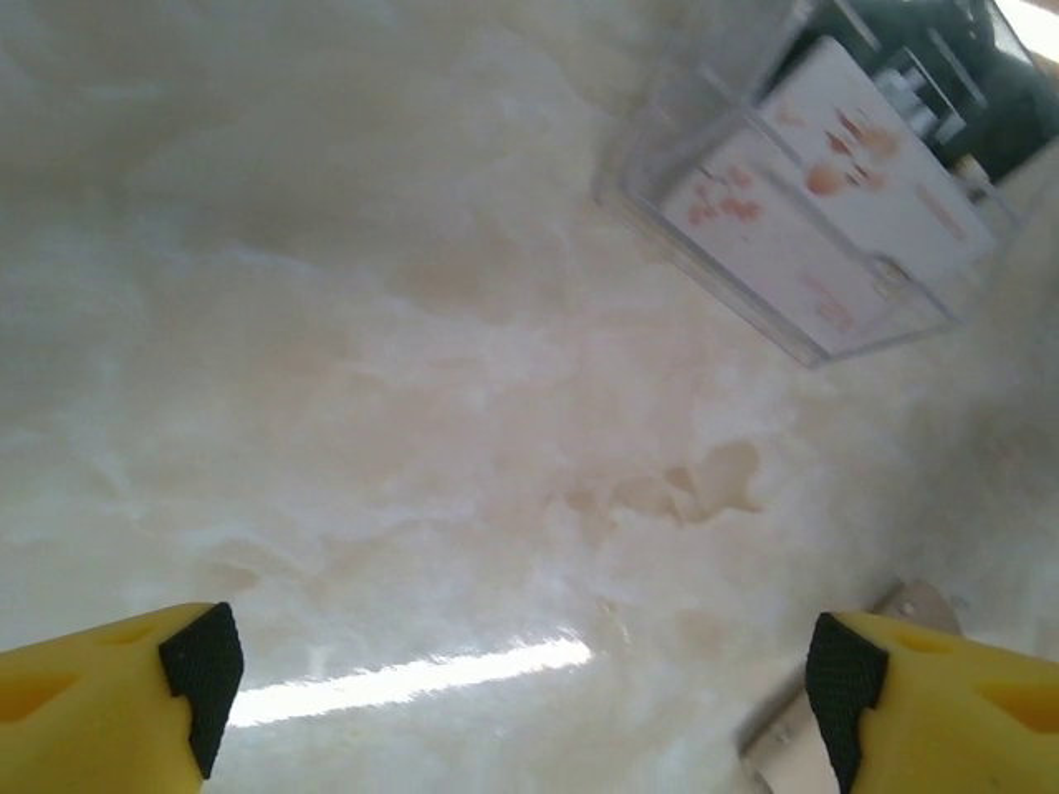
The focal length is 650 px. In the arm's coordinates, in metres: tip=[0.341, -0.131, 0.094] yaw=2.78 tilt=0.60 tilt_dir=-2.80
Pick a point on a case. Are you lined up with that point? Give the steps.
Case: pixel (824, 156)
Spot straight below the gripper: (376, 512)
Offset right in the image ~ 0.108 m
Offset up in the image ~ 0.092 m
Image right, in the arm's axes = (cos(yaw), sin(yaw)) = (cos(2.78), sin(2.78)) = (-0.935, 0.354)
Image up, in the arm's axes = (-sin(yaw), cos(yaw)) = (-0.354, -0.935)
Move = offset right * image right + offset up * image up = 0.108 * (-0.935, 0.354) + 0.092 * (-0.354, -0.935) = (-0.134, -0.048) m
Goal = tip + move = (0.341, -0.131) + (-0.134, -0.048) = (0.207, -0.179) m
Length of the move = sqrt((-0.134)**2 + (-0.048)**2) = 0.142 m
Lined up (within 0.02 m)? 0.142 >= 0.02, so no
